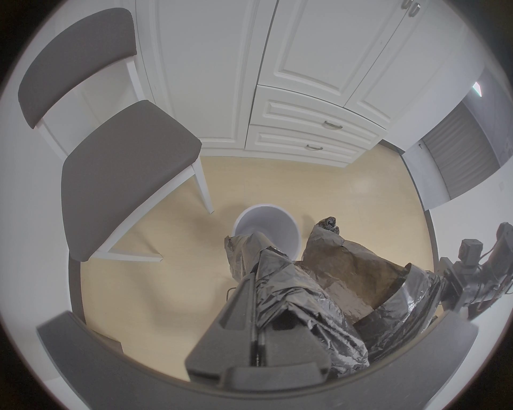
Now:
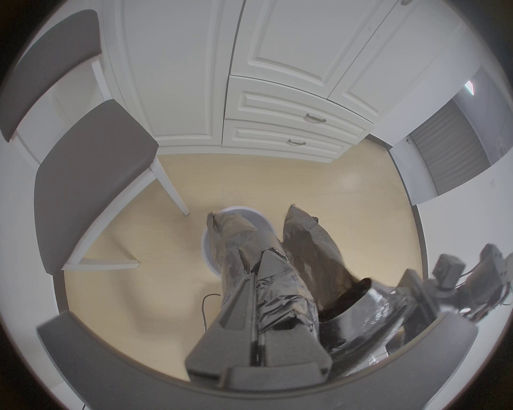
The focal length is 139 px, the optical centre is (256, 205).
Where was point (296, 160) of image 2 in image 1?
[313, 164]
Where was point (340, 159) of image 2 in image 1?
[354, 164]
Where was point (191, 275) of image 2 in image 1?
[213, 269]
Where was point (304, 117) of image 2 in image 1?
[322, 124]
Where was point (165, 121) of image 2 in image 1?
[194, 124]
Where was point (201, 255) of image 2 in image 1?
[223, 251]
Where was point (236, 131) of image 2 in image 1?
[259, 136]
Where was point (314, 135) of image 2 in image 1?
[331, 141]
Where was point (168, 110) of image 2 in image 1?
[198, 114]
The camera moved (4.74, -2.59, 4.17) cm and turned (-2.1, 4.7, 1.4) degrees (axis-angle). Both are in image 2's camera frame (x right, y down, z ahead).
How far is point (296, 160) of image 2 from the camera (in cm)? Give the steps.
Same point in image 1: (313, 164)
Lens distortion: small
Without the rotation = (313, 164) rotated by (2.1, -4.7, -1.4) degrees = (300, 158)
Disparity in x = 300 − 296 = 4 px, too small to triangulate
Depth ≈ 89.3 cm
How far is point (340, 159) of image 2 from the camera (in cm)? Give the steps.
Same point in image 1: (354, 164)
Lens distortion: too large to triangulate
Depth ≈ 104.6 cm
